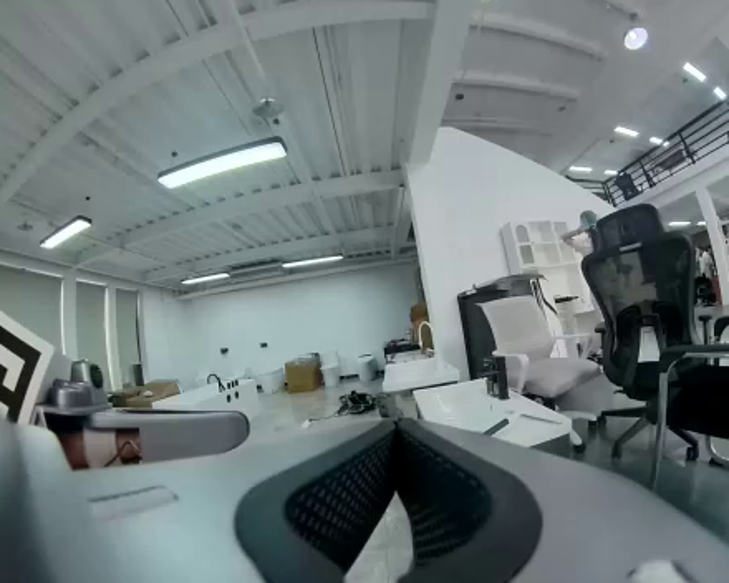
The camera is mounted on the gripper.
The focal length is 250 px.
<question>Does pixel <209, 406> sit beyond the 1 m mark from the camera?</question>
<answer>Yes.</answer>
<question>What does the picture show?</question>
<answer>A wide-angle view of a large white room with office chairs, a cardboard box, white fixtures and long ceiling lights, with a dark textured gripper in the foreground.</answer>
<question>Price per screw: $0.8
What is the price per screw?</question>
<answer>The price is $0.8 per screw.</answer>
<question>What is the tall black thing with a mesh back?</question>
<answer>It is an office chair.</answer>
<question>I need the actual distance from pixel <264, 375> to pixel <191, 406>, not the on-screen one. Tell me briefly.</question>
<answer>Close to 2.82 m.</answer>
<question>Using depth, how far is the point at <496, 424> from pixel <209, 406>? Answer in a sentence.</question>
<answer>My estimate is 3.24 m.</answer>
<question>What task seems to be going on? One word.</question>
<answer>Unclear</answer>
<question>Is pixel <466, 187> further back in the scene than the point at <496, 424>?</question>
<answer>Yes.</answer>
